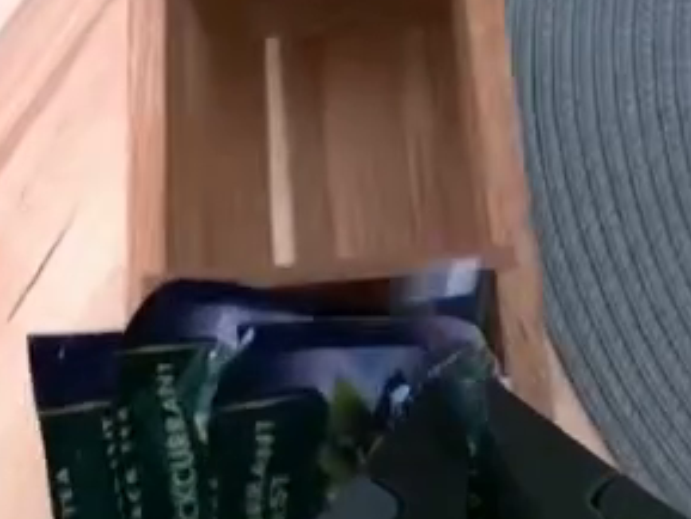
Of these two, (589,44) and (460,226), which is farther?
(589,44)

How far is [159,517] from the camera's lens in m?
0.113

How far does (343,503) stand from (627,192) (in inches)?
5.95

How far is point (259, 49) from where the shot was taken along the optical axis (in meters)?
0.195

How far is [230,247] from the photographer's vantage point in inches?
6.89

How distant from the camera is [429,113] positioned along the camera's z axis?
0.643 feet

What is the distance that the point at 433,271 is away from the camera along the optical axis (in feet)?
0.439

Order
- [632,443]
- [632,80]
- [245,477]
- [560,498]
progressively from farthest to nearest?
[632,80], [632,443], [245,477], [560,498]

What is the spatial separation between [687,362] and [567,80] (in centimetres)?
8.0

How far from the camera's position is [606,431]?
0.595 feet

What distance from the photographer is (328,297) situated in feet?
0.442

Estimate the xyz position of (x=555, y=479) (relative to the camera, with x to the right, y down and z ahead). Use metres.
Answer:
(0.020, 0.021, 0.071)

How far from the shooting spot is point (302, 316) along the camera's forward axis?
12.7cm

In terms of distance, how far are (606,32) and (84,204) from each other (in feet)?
0.482

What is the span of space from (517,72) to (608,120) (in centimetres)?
2.7

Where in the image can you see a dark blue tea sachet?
[426,314]

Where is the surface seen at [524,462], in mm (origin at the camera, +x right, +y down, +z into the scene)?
(18, 20, 76)
